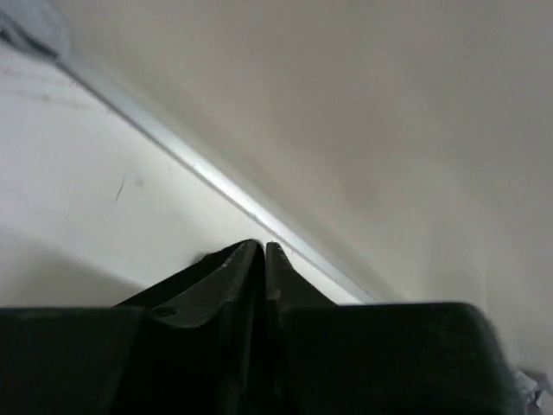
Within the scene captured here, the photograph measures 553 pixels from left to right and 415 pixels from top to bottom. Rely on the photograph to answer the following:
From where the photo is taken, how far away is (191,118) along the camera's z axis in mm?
364

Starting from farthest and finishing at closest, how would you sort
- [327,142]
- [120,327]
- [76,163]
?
[327,142] → [76,163] → [120,327]

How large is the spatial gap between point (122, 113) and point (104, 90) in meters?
0.027

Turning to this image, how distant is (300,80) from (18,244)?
25.5 centimetres

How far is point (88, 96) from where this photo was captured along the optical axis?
1.010 feet

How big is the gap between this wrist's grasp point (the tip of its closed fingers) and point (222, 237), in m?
0.233

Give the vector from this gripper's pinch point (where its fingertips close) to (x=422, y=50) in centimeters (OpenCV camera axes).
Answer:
(11.0, -12.8, 8.0)

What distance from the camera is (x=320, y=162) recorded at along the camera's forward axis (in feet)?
1.170

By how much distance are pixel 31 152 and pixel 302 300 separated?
281 mm

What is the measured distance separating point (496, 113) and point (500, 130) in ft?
0.055

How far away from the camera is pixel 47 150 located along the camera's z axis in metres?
0.275

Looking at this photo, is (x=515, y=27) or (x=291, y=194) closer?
(x=515, y=27)

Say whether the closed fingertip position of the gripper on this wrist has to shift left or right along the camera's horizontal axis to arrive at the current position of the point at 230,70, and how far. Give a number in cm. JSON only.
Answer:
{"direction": "left", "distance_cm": 3.1}

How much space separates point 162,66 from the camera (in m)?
0.318

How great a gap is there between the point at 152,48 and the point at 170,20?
40 mm

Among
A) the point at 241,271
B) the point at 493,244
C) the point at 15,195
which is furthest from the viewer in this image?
the point at 493,244

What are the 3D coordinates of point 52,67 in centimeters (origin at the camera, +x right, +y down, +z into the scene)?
(-19.1, -12.6, 29.1)

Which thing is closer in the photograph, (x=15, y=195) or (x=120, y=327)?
(x=120, y=327)

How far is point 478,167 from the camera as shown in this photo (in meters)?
0.293

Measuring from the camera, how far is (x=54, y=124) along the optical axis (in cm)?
28.3

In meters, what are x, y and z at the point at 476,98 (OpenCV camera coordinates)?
(0.151, -0.083, 0.244)

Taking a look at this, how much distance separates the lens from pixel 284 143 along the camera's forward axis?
0.350 meters

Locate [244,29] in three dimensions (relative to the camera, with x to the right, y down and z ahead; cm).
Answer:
(-2.0, -14.2, 26.0)

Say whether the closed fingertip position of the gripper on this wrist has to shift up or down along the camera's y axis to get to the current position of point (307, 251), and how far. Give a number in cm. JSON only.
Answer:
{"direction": "down", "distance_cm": 3.8}

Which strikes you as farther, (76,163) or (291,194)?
(291,194)

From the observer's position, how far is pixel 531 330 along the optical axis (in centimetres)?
50.8

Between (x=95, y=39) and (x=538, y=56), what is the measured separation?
35.6cm
